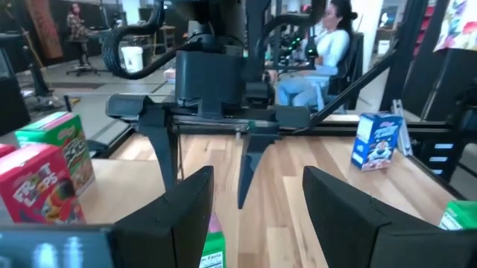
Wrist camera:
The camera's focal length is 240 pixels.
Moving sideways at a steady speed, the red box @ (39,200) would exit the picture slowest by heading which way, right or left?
Right.
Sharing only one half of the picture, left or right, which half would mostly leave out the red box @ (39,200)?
Right.
